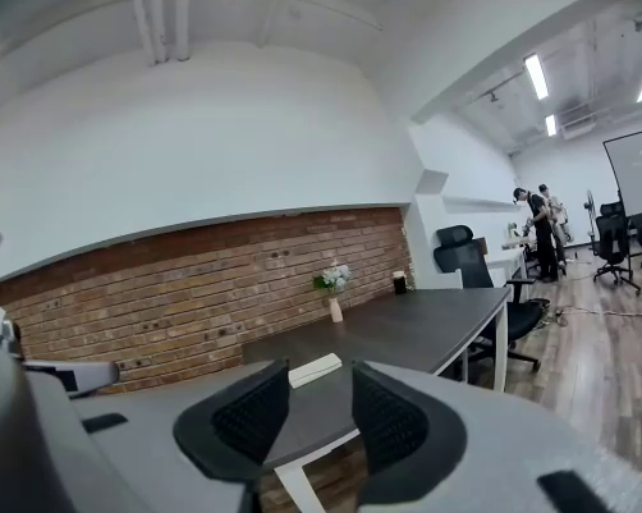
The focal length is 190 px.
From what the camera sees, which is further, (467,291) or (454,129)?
(454,129)

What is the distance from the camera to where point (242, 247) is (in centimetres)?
103.9

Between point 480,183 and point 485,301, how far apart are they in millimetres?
2574

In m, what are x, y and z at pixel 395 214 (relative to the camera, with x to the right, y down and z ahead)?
(0.636, -0.363, 1.567)

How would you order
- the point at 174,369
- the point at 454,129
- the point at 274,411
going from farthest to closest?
1. the point at 454,129
2. the point at 174,369
3. the point at 274,411

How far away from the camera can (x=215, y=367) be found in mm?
865

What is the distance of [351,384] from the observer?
0.43m

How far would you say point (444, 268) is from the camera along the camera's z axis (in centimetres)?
130.7

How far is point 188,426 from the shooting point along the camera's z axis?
42 mm

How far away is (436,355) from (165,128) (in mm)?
1632

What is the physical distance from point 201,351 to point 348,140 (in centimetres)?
165.6

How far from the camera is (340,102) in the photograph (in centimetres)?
135.9

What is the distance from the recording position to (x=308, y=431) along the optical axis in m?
0.30

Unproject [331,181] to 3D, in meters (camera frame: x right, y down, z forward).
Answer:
(0.069, -0.480, 1.181)

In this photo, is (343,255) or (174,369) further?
(343,255)

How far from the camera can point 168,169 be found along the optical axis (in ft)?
2.64

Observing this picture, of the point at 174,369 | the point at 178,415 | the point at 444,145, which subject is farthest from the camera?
the point at 444,145

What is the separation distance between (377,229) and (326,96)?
3.826 ft

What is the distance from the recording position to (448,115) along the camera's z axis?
230.8 cm

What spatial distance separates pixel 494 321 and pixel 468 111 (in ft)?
11.54

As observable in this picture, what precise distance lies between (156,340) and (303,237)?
3.377 feet

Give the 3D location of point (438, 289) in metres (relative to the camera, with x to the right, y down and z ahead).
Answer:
(0.744, 0.206, 1.102)

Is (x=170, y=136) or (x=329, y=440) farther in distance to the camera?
(x=170, y=136)
